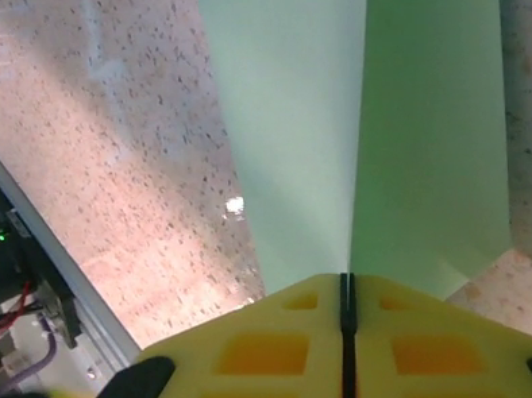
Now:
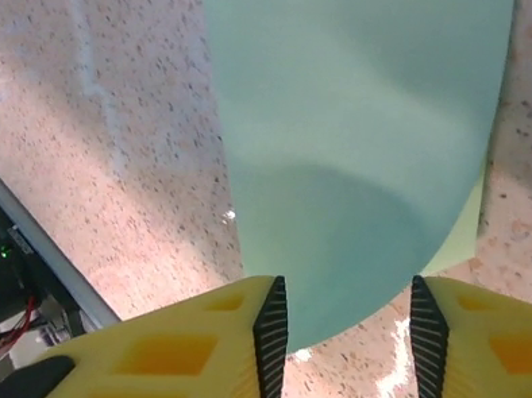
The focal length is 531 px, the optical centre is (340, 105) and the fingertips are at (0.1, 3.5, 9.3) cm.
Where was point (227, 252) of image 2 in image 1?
[215, 255]
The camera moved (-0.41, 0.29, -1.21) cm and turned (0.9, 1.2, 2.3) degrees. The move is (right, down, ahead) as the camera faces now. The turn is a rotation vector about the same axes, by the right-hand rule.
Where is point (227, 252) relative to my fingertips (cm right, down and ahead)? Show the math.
Match in image 1: (215, 255)
Lens distortion: small
Corrected for the turn = (215, 255) rotated by (-0.9, -1.2, -2.3) degrees = (209, 270)
Disparity in x = 209 − 227 = -18 px
Pixels from centre = 209 − 340 = -131 px
Depth = (focal length × move right − pixels from centre × move ahead) / disparity = (531 × (-0.41) − (-131) × (-1.21)) / (-18) = (-217.71 − 158.51) / (-18) = -376.22 / (-18) = 20.9 cm
Right of the camera = (x − centre x) × depth / focal length = (227 − 340) × 20.9 / 531 = -4.4 cm
Down from the camera = (y − centre y) × depth / focal length = (252 − 105) × 20.9 / 531 = 5.8 cm
Offset = (right, down, depth) − fingertips = (-4.4, 5.8, 20.9) − (0.1, 3.5, 9.3) = (-4.5, 2.3, 11.6) cm
If I closed now, would that point be between the fingertips? no
